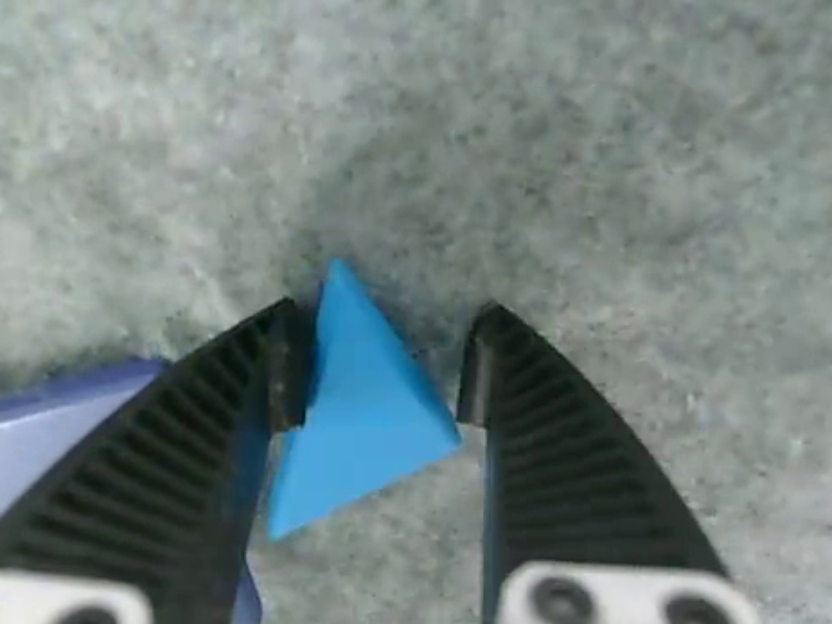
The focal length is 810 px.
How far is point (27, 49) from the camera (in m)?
0.099
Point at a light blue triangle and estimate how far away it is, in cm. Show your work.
Position in the image: (380, 421)
Edge pixels: (312, 401), (458, 439)
Apparent size = √((458 − 312)² + (439 − 401)²) = 151 px
Actual size ≈ 2.2 cm
Depth = focal length × actual size ÷ apparent size = 810 × 2.2 ÷ 151 = 11.8 cm
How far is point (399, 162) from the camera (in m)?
0.104
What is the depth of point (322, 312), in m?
0.113
